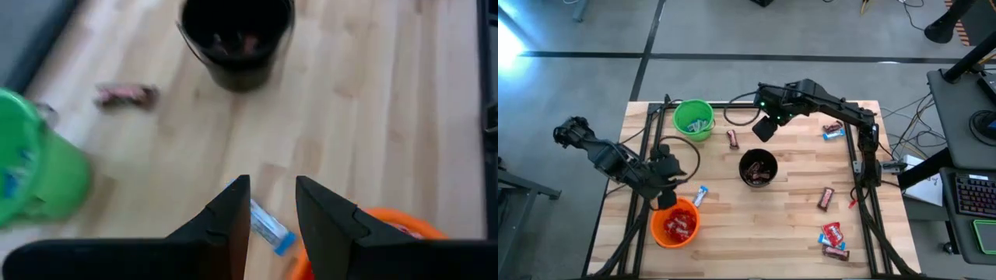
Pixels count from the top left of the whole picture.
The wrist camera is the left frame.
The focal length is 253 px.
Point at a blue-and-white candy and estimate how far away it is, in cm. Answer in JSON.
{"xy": [266, 226], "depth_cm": 33.6}
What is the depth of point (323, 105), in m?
0.404
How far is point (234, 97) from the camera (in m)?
0.411
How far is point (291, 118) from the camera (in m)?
0.398
